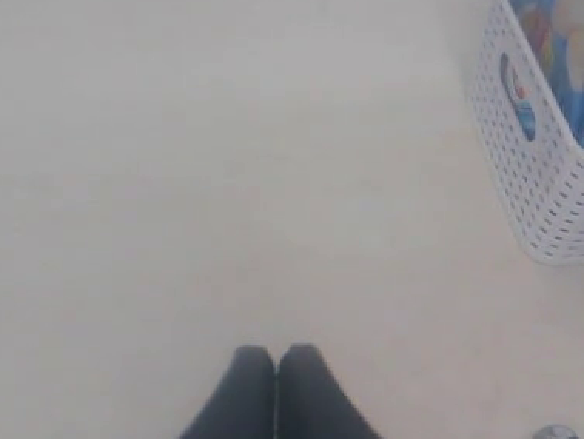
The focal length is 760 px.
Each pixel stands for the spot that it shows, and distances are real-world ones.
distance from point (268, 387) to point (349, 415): 0.012 m
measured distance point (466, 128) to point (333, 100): 0.088 m
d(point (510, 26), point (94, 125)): 0.257 m
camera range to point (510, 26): 0.425 m
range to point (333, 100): 0.504 m
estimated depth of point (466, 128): 0.494 m
